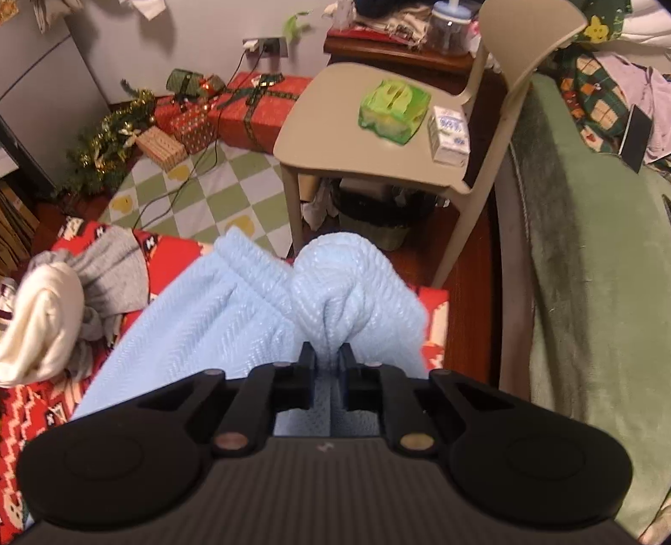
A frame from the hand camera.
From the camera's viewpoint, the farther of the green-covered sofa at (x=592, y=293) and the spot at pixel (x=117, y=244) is the green-covered sofa at (x=592, y=293).
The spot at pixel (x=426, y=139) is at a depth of 51 cm.
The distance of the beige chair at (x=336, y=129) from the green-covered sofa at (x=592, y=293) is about 51 cm.
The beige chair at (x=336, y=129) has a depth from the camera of 51 cm.
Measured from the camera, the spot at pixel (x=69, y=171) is 101 cm away.
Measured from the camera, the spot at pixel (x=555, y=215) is 49 cm away.
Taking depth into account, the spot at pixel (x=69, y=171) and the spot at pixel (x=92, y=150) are 17 cm apart.
